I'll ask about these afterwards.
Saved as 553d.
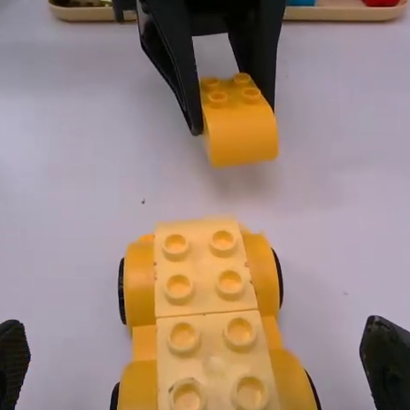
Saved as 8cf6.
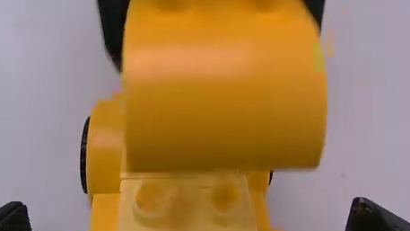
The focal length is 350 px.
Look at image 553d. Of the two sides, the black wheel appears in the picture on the left.
